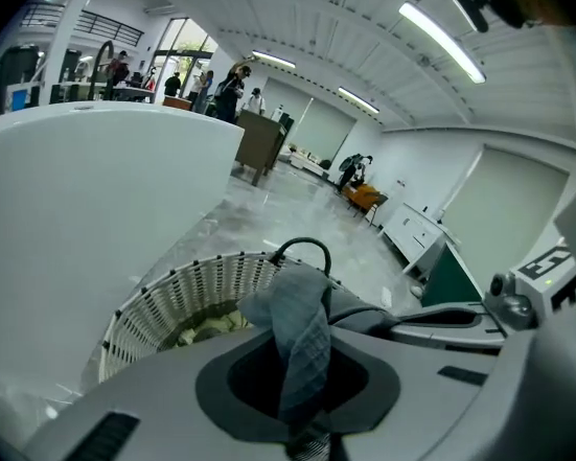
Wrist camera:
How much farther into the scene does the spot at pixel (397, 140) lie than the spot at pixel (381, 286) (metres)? About 2.42 metres
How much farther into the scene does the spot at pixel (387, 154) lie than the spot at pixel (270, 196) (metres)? About 2.15 metres
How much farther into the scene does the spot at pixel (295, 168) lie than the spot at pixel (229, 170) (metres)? About 3.65 metres
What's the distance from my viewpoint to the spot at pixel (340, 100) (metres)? About 4.12 metres
